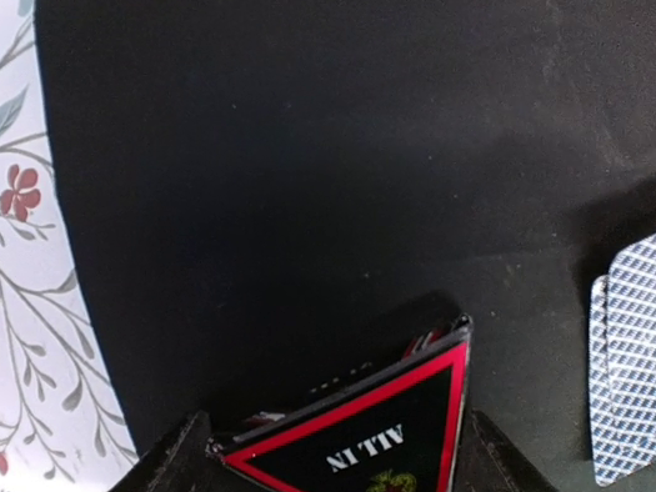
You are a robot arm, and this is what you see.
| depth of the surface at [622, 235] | 3.5in. |
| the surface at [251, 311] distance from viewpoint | 3.7in. |
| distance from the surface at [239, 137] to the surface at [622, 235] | 3.7in. |
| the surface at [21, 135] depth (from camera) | 3.6in. |
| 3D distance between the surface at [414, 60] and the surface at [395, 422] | 3.1in. |
